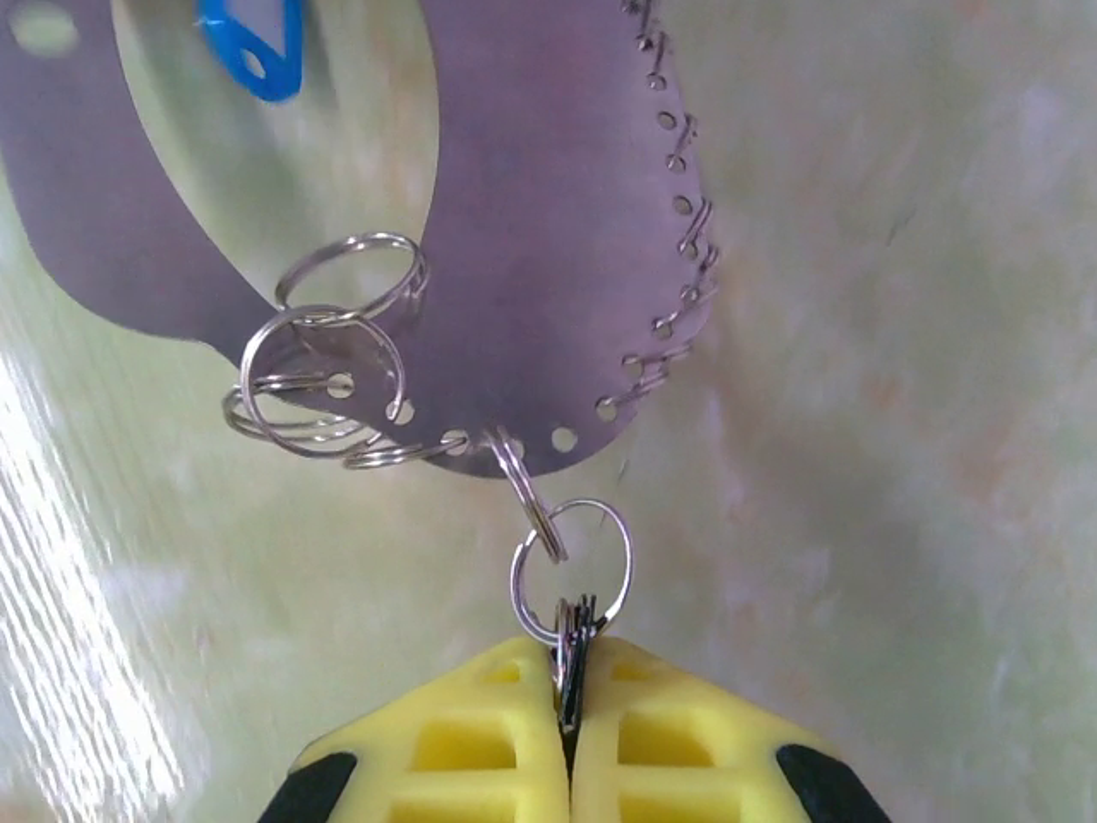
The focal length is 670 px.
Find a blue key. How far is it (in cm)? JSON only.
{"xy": [259, 42], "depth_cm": 14.2}
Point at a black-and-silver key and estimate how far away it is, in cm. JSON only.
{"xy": [576, 626], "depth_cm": 9.1}
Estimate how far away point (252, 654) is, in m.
0.15
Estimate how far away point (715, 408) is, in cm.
18.6
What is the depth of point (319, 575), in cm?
15.7
